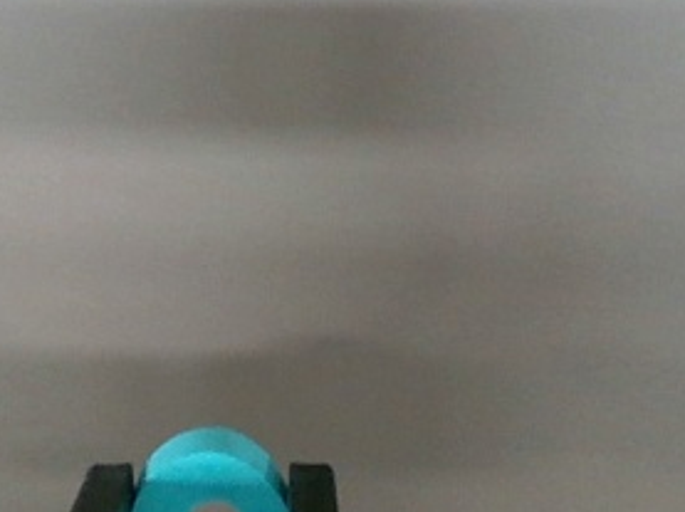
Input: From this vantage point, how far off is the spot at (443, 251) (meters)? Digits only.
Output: 0.216
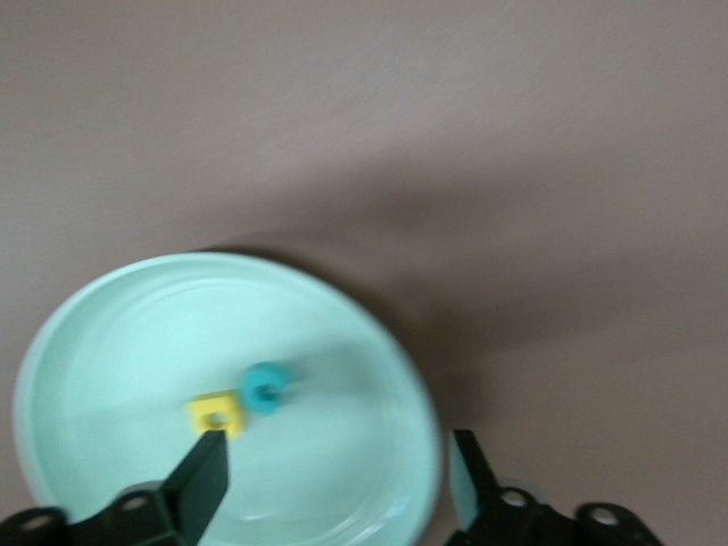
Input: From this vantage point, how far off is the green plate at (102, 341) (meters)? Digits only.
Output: 0.204
